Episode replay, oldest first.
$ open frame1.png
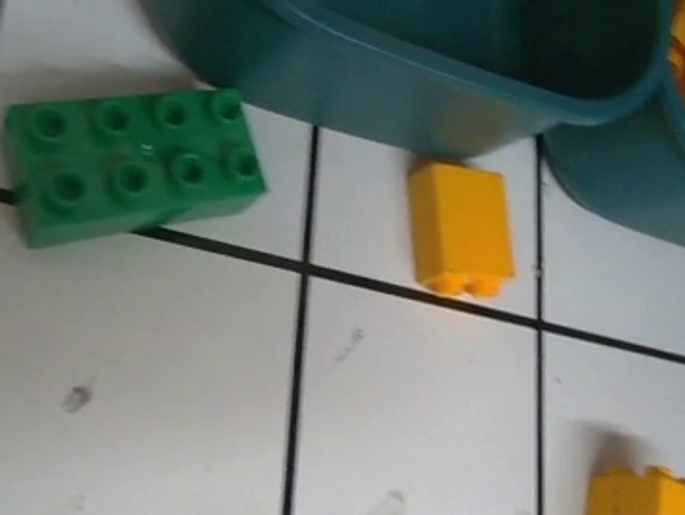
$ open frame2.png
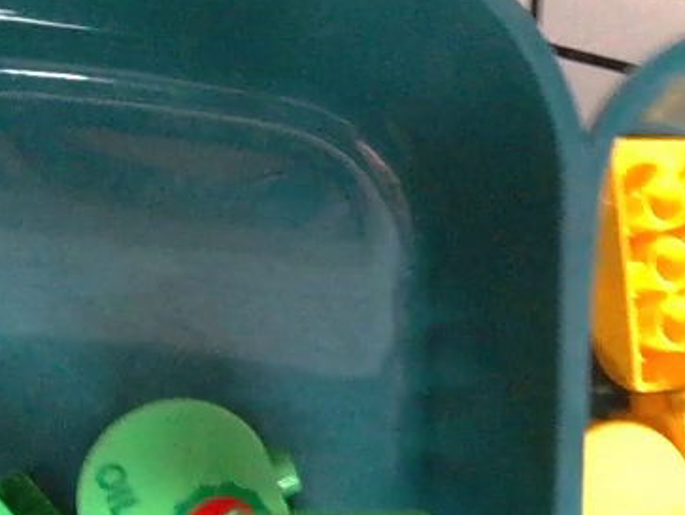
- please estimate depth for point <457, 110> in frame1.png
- approximately 214mm
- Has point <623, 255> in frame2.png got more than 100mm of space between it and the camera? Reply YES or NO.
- YES
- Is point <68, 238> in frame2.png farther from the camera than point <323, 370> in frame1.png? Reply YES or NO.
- NO
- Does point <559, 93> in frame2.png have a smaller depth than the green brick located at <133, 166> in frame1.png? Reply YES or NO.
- YES
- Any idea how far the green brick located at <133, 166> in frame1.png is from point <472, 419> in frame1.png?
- approximately 140mm
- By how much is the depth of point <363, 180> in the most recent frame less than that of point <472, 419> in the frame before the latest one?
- 58mm
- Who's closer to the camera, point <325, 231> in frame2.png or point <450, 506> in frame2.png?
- point <450, 506> in frame2.png
